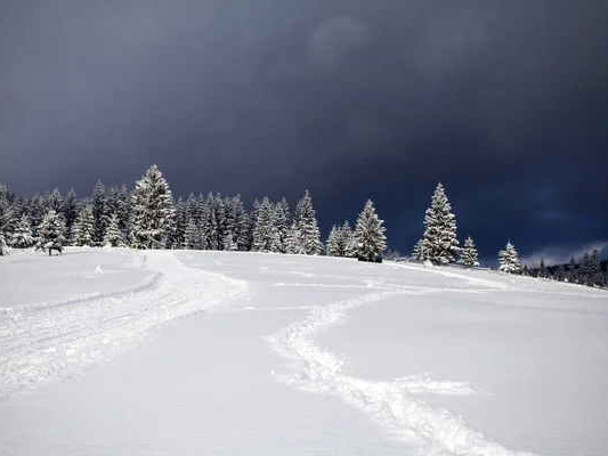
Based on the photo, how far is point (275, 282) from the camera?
26.1m

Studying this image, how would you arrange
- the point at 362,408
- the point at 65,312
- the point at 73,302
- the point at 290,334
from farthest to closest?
1. the point at 73,302
2. the point at 65,312
3. the point at 290,334
4. the point at 362,408

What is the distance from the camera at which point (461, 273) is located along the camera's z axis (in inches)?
1707

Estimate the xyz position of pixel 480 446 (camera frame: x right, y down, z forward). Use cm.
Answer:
(202, 250, 464)

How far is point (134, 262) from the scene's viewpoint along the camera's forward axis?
3697cm

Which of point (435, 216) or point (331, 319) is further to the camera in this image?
point (435, 216)

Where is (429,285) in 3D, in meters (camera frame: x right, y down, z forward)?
(9.34, 4.29, 30.22)

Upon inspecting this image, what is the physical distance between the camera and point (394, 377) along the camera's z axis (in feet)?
23.3

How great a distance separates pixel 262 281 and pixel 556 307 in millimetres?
16390

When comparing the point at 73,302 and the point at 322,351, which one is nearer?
the point at 322,351

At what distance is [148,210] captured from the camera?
60.5 metres

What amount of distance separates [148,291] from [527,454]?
18.6 metres

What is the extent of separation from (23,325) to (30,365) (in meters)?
4.44

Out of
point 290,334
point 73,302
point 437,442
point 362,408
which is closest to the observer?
point 437,442

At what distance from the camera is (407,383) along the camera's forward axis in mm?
6802

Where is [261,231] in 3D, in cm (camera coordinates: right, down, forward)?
(-830, 80, 7948)

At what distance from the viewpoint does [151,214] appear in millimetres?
60806

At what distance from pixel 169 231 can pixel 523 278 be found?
56.0m

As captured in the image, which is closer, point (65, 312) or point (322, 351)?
point (322, 351)

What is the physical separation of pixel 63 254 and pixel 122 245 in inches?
1318

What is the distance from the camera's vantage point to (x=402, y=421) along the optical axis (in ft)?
17.7

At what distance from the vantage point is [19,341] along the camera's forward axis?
9.08 meters

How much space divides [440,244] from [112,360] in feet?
176
